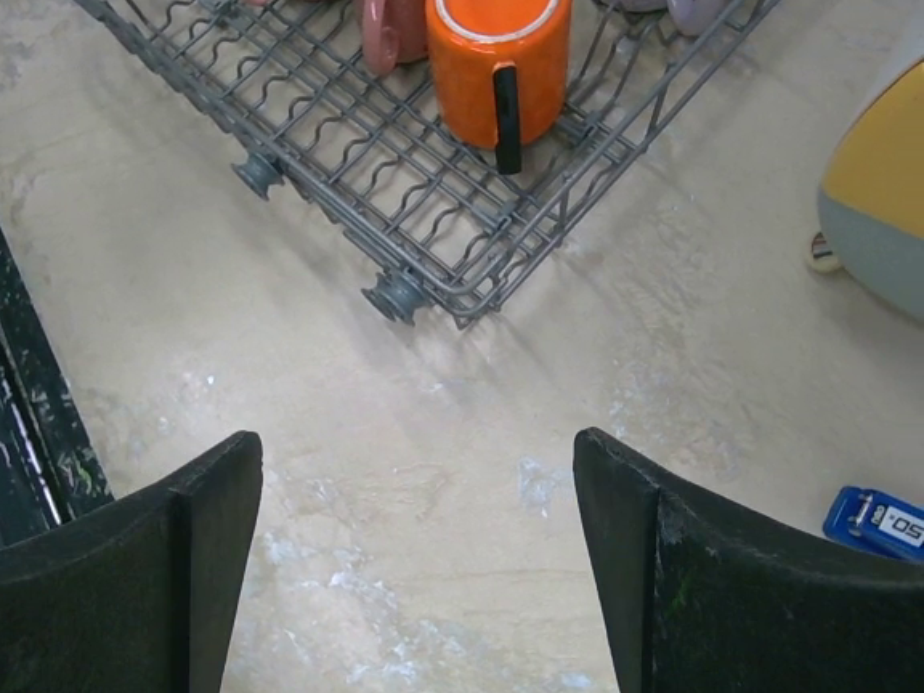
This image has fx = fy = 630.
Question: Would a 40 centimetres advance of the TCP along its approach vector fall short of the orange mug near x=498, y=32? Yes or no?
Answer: no

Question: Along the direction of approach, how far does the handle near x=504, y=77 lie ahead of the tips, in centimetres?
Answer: 26.4

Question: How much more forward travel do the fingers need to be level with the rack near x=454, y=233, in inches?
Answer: 10.2

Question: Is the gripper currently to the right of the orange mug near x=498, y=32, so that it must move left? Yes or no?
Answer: no

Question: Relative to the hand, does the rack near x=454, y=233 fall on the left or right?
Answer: right

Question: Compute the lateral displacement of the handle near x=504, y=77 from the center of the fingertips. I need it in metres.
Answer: 0.048 to the right

